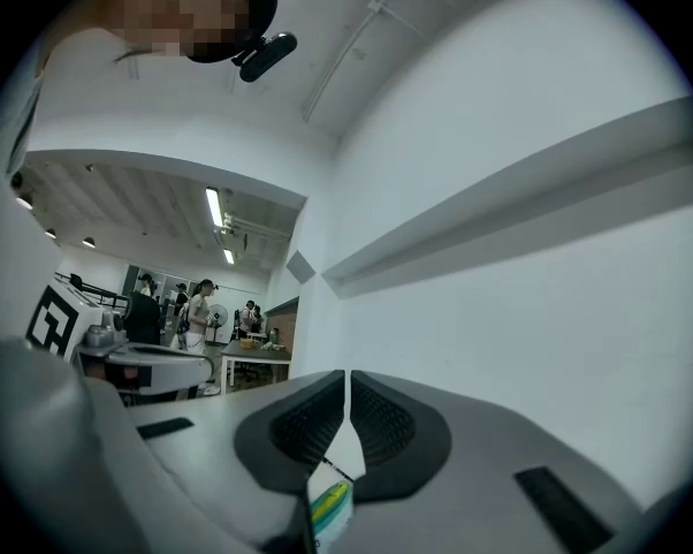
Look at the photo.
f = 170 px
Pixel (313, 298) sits 109.7 cm from the camera.
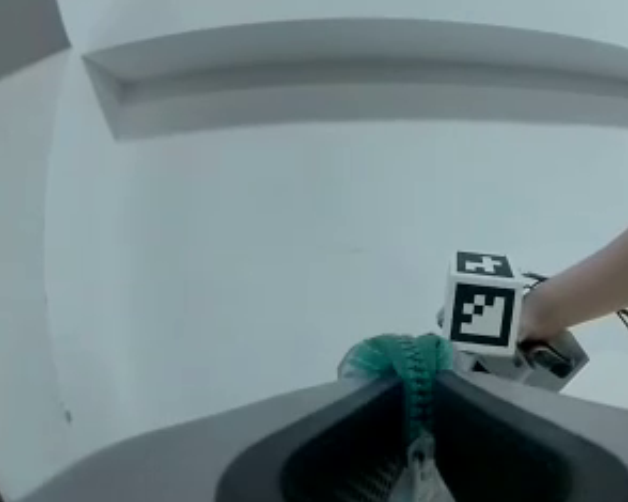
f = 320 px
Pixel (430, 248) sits 66.5 cm from the camera.
